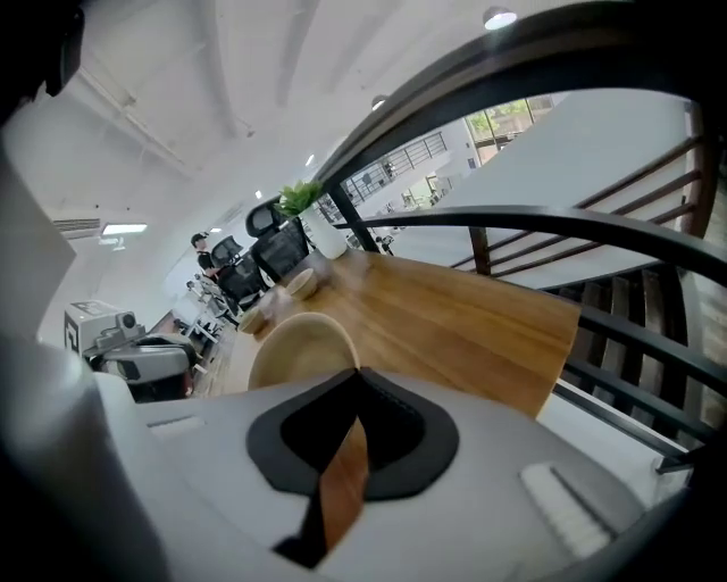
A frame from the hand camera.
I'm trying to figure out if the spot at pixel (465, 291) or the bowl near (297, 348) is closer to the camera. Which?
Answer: the bowl near (297, 348)
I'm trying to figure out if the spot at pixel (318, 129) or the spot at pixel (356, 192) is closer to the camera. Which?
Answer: the spot at pixel (318, 129)
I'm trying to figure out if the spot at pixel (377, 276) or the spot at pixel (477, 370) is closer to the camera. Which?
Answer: the spot at pixel (477, 370)
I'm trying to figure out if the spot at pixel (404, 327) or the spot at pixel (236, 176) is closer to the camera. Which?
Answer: the spot at pixel (404, 327)
